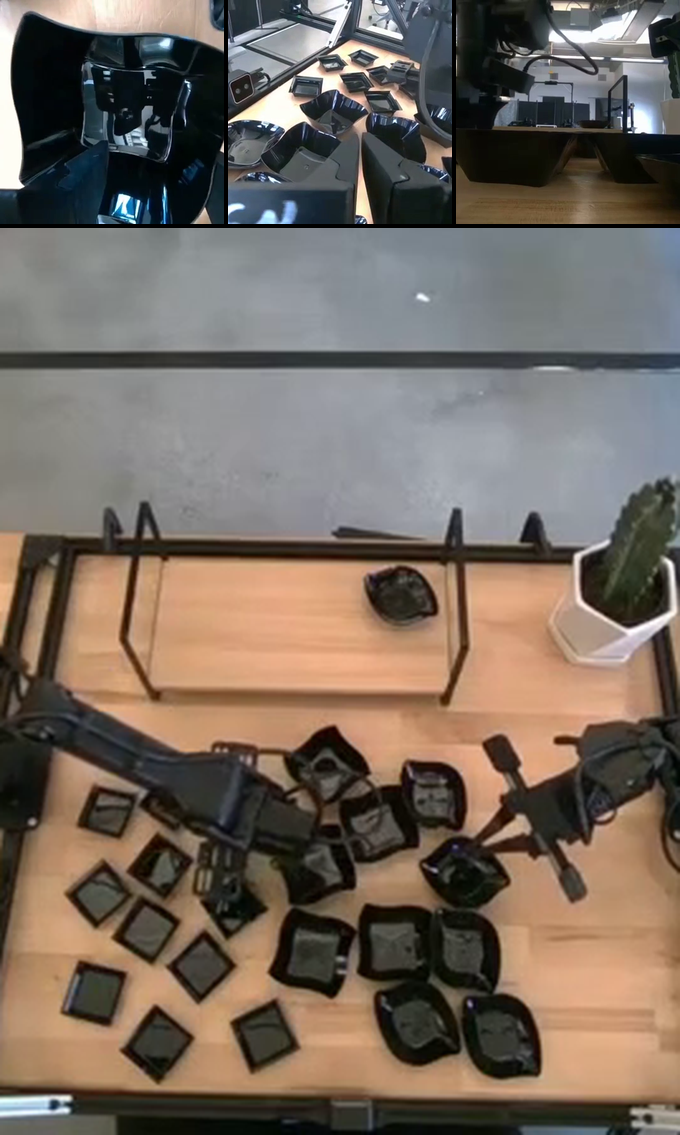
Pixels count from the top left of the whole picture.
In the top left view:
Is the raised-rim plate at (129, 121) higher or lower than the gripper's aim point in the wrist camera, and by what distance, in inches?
Up: 0.4 in.
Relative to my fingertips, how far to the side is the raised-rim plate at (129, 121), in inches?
Left: 0.3 in.
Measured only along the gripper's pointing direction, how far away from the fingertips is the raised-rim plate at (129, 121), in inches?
0.6 in.
